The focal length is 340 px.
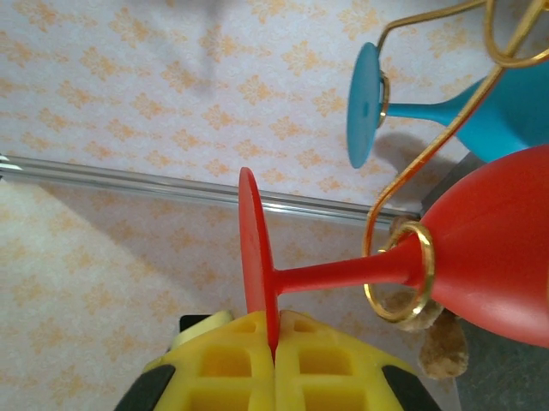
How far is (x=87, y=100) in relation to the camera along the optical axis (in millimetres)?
581

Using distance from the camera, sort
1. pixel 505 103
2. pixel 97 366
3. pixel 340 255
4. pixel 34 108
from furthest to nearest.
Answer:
pixel 340 255 → pixel 34 108 → pixel 97 366 → pixel 505 103

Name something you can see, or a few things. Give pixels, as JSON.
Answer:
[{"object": "gold ring", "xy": [403, 276]}, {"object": "blue wine glass", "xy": [507, 107]}]

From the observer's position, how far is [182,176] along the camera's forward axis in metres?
0.75

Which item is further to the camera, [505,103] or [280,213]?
[280,213]

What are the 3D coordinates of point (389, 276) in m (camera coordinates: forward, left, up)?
(0.111, -0.037, -0.024)

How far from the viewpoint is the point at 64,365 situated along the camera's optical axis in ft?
1.85

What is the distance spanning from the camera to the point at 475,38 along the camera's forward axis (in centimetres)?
44.3

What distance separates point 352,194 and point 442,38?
38.4 cm

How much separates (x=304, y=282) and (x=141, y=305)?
2.009 ft

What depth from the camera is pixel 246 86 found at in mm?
536

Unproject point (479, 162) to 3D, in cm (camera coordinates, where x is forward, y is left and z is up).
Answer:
(58.5, -35.4, 7.1)

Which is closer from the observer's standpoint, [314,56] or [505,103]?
[505,103]

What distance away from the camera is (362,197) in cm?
77.2

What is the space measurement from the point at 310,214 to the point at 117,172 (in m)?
0.44

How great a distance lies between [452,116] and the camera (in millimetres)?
203

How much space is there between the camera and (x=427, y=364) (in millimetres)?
493

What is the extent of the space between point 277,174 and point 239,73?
0.25 meters
